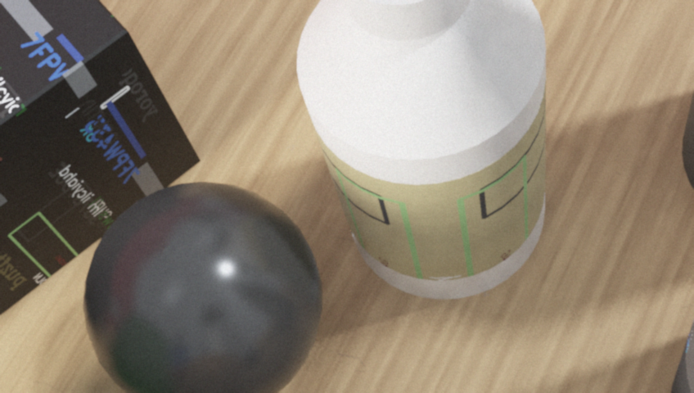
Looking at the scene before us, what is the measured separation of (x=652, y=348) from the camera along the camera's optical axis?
32.2cm

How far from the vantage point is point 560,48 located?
373 millimetres

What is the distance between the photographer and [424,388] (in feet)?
1.074

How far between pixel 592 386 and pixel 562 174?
2.74 inches

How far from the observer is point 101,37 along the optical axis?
308 millimetres

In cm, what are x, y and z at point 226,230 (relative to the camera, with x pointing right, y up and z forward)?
(-3.1, -0.9, 28.9)

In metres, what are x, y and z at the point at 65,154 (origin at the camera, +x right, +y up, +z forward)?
(-0.083, 0.012, 0.327)

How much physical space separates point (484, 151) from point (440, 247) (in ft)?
0.156

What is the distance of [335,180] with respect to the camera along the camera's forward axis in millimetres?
303

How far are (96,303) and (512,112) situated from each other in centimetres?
11.9

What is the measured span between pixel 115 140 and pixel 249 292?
0.081 m

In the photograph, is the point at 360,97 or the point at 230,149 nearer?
the point at 360,97

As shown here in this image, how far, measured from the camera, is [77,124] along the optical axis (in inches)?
12.64

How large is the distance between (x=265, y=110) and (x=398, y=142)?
12.8cm

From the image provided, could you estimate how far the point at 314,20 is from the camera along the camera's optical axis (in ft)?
0.905

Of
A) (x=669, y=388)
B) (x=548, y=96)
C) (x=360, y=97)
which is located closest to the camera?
(x=360, y=97)

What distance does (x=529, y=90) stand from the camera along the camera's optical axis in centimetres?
26.4

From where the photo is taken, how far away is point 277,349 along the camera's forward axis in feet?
0.956

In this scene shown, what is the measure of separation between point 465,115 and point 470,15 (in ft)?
0.075

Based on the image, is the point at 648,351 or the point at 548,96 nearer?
the point at 648,351

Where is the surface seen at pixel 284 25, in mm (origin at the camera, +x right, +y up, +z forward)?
(-22, 61, 395)

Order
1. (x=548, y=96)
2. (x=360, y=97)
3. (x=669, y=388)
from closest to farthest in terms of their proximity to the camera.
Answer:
(x=360, y=97) < (x=669, y=388) < (x=548, y=96)
